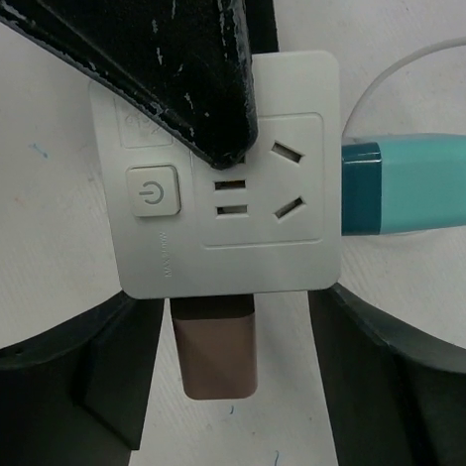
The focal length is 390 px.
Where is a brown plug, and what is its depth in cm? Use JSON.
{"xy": [216, 348], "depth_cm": 12.0}
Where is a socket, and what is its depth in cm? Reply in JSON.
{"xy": [221, 228], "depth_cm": 9.6}
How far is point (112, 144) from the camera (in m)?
0.09
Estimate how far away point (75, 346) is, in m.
0.08
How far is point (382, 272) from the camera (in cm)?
24.7
